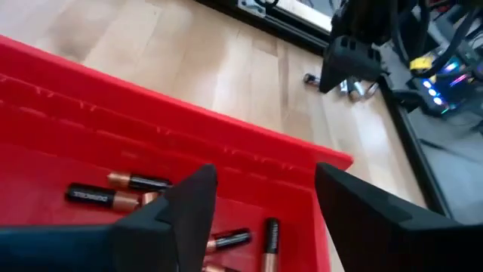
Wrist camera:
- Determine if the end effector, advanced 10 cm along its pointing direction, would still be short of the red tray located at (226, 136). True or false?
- False.
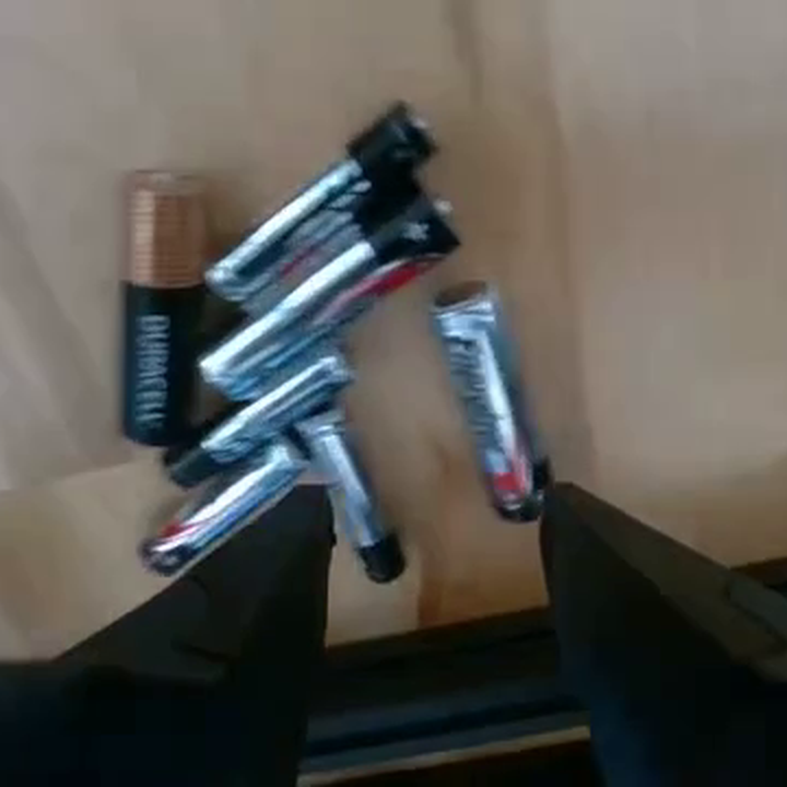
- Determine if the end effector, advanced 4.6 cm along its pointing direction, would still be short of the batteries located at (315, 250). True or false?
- False.
